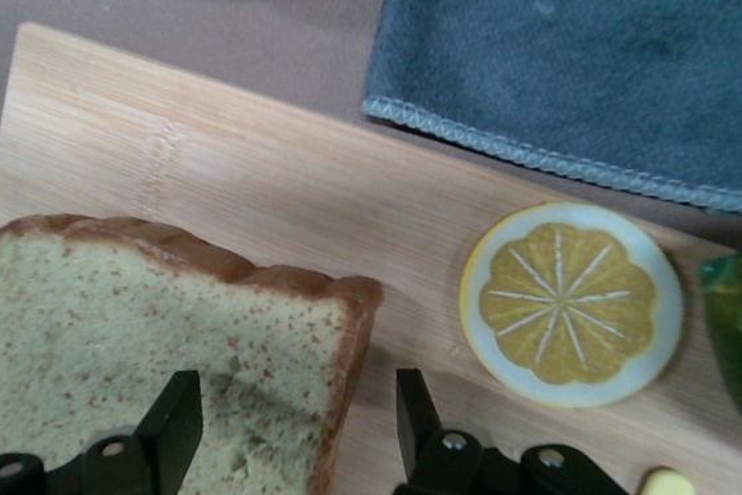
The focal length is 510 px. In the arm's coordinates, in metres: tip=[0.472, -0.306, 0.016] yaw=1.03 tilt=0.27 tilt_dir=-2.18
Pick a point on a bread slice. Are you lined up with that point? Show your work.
Bread slice: at (83, 313)
Going straight down, the gripper lands at: (298, 389)
Offset right in the image ≈ -0.072 m
Offset up in the image ≈ 0.023 m
Image right, in the arm's axes = (cos(yaw), sin(yaw)) = (cos(1.03), sin(1.03)) = (0.515, 0.857)
Image up, in the arm's axes = (-sin(yaw), cos(yaw)) = (-0.857, 0.515)
Move = offset right × image right + offset up × image up = -0.072 × (0.515, 0.857) + 0.023 × (-0.857, 0.515) = (-0.057, -0.050) m
Target = tip + move = (0.472, -0.306) + (-0.057, -0.050) = (0.415, -0.356) m
Distance to move = √((-0.057)² + (-0.050)²) = 0.076 m
Lined up (within 0.02 m)? 0.076 ≥ 0.02, so no
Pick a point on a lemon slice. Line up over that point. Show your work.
Lemon slice: at (572, 294)
Going straight down, the gripper lands at: (298, 389)
Offset right in the image ≈ 0.080 m
Offset up in the image ≈ 0.035 m
Image right, in the arm's axes = (cos(yaw), sin(yaw)) = (cos(1.03), sin(1.03)) = (0.515, 0.857)
Image up, in the arm's axes = (-sin(yaw), cos(yaw)) = (-0.857, 0.515)
Move = offset right × image right + offset up × image up = 0.080 × (0.515, 0.857) + 0.035 × (-0.857, 0.515) = (0.011, 0.087) m
Target = tip + move = (0.472, -0.306) + (0.011, 0.087) = (0.483, -0.219) m
Distance to move = √(0.011² + 0.087²) = 0.088 m
Lined up already (within 0.02 m)? 0.088 ≥ 0.02, so no
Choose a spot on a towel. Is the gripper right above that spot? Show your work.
Towel: at (565, 29)
Going straight down, the gripper lands at: (298, 389)
Offset right in the image ≈ 0.078 m
Offset up in the image ≈ 0.110 m
Image right, in the arm's axes = (cos(yaw), sin(yaw)) = (cos(1.03), sin(1.03)) = (0.515, 0.857)
Image up, in the arm's axes = (-sin(yaw), cos(yaw)) = (-0.857, 0.515)
Move = offset right × image right + offset up × image up = 0.078 × (0.515, 0.857) + 0.110 × (-0.857, 0.515) = (-0.054, 0.123) m
Target = tip + move = (0.472, -0.306) + (-0.054, 0.123) = (0.418, -0.183) m
Distance to move = √((-0.054)² + 0.123²) = 0.134 m
Lined up (within 0.02 m)? 0.134 ≥ 0.02, so no
